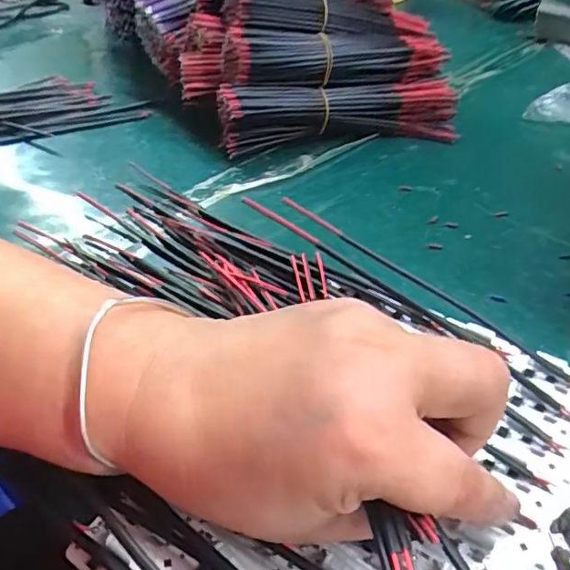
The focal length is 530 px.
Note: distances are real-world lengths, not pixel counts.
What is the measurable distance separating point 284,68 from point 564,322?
0.890 ft

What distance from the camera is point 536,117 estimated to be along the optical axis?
0.467 m

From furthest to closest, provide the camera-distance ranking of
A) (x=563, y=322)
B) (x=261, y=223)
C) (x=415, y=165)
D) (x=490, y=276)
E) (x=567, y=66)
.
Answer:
1. (x=567, y=66)
2. (x=415, y=165)
3. (x=261, y=223)
4. (x=490, y=276)
5. (x=563, y=322)

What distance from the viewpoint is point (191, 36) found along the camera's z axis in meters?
0.440

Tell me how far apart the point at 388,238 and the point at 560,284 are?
104mm

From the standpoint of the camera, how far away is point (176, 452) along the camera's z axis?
0.557ft

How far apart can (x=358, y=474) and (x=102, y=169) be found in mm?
353

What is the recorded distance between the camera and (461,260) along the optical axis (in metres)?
0.330

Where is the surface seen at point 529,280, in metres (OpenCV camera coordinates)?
(0.144, -0.003, 0.312)

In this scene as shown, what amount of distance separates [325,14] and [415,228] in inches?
8.46

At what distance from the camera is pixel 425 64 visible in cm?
44.8

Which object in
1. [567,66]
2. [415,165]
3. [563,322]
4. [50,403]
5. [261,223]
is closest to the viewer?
[50,403]

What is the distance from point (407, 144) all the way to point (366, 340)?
31.7 centimetres

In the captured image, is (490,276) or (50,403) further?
(490,276)

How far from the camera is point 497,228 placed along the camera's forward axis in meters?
0.350

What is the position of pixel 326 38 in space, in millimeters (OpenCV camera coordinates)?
(33, -199, 428)

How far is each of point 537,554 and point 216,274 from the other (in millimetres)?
207

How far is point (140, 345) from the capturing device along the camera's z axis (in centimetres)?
19.2

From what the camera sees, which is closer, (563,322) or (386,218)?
(563,322)

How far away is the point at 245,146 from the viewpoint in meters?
0.422

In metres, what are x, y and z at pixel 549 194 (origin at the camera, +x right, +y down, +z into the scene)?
(0.190, -0.065, 0.382)

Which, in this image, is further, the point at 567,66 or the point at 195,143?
the point at 567,66

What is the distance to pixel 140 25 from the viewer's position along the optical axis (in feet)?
1.736
